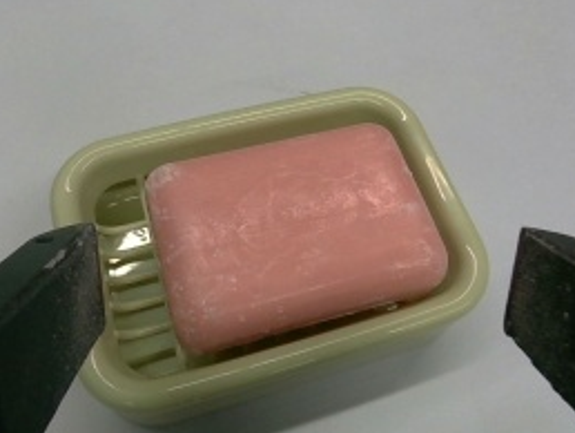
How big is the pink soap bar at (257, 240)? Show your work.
True span ≈ 7.5 cm
Edges: (160, 265), (422, 200)
Span in pixels = sqrt((422 - 160)^2 + (265 - 200)^2) = 270 px
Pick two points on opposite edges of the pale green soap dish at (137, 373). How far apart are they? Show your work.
True span ≈ 8.6 cm
Edges: (236, 111), (298, 379)
Span in pixels = sqrt((298 - 236)^2 + (379 - 111)^2) = 275 px
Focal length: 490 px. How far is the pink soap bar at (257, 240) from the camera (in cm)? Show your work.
Distance = focal length * true span / span in pixels = 490 * 7.5 / 270 = 13.6 cm
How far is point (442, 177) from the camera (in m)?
0.154
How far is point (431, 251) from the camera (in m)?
0.132
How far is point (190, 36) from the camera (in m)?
0.216
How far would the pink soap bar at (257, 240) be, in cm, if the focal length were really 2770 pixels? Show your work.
Distance = focal length * true span / span in pixels = 2770 * 7.5 / 270 = 76.9 cm
